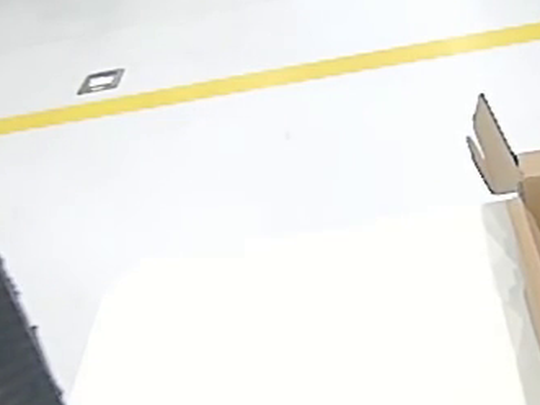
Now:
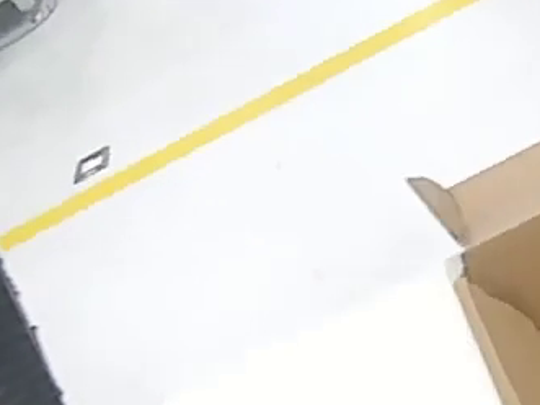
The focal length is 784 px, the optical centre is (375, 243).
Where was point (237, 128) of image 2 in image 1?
[257, 90]
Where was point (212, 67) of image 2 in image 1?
[250, 27]
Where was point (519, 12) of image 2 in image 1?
out of view
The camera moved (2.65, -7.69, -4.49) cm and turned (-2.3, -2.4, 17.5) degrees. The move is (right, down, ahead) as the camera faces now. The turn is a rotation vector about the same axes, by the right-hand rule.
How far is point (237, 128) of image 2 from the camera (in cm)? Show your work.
In image 1: (257, 90)
Lens distortion: small
Corrected for the turn = (257, 90) rotated by (2.3, 2.4, -17.5) degrees = (244, 96)
Parallax in y = 96 − 128 = -32 px
Pixels from centre = 96 − 243 = -147 px
Depth = (focal length × move down − pixels from centre × move ahead) / parallax = (784 × (-7.69) − (-147) × (-4.49)) / (-32) = (-6028.96 − 660.03) / (-32) = -6688.99 / (-32) = 209.0 cm
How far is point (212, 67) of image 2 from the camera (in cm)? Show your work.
In image 1: (250, 27)
Lens distortion: small
Corrected for the turn = (250, 27) rotated by (2.3, 2.4, -17.5) degrees = (218, 38)
Parallax in y = 38 − 67 = -29 px
Pixels from centre = 38 − 243 = -205 px
Depth = (focal length × move down − pixels from centre × move ahead) / parallax = (784 × (-7.69) − (-205) × (-4.49)) / (-29) = (-6028.96 − 920.45) / (-29) = -6949.41 / (-29) = 239.6 cm
